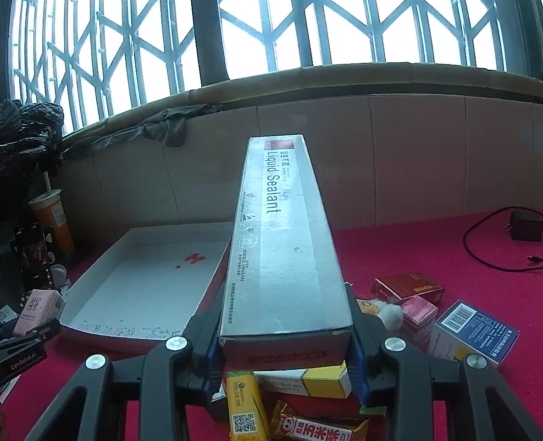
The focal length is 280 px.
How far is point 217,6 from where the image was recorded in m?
0.488

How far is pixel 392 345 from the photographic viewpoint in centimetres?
7.0

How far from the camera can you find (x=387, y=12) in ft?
1.758

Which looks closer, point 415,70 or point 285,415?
point 285,415

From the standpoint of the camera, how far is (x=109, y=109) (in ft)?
2.379

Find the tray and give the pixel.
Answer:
[114,332]

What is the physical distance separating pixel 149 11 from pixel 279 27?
1.290 feet

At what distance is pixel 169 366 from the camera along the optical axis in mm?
65

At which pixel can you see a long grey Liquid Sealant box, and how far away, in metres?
(284, 240), 0.111 metres

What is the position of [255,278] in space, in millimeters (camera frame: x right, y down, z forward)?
(-5, 20, 96)

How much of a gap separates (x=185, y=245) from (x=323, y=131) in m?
0.348

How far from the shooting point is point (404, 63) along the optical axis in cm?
43.4

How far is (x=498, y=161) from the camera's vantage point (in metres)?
0.435

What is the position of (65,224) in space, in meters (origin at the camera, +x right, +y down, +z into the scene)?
(-0.475, 0.010, 0.526)

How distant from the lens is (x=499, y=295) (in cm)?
27.8

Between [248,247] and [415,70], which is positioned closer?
[248,247]

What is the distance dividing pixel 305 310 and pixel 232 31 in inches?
29.04

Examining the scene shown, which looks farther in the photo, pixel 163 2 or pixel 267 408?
pixel 163 2
